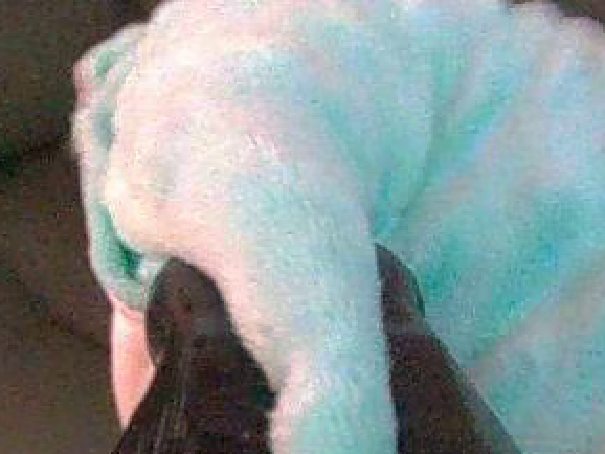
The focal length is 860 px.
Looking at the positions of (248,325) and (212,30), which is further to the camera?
(212,30)

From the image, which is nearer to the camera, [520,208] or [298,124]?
[298,124]

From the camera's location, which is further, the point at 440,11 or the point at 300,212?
the point at 440,11

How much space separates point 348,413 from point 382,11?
0.079 meters

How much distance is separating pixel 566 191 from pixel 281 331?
0.214 ft

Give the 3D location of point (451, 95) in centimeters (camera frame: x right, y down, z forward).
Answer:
(2.1, -1.9, 12.5)

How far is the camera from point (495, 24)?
134mm

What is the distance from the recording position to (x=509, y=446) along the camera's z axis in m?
0.069

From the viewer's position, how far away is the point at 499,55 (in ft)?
0.429

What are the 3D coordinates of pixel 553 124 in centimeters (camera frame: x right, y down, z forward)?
(3.6, -1.5, 12.7)

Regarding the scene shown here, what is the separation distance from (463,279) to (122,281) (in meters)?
0.044

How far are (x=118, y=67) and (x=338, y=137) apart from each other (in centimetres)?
4.9

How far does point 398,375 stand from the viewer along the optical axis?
0.069m

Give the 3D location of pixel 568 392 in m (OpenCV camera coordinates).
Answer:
(0.030, 0.019, 0.100)

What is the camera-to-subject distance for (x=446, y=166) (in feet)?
0.392

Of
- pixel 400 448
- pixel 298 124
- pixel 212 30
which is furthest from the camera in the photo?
pixel 212 30

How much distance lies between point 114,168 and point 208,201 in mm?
28

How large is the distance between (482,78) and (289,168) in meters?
0.060

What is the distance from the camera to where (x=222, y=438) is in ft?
0.204

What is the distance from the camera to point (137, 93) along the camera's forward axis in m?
0.109

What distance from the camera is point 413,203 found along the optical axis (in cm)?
11.6

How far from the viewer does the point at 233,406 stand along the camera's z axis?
64 mm

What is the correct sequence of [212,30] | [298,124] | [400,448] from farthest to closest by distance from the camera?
[212,30], [298,124], [400,448]
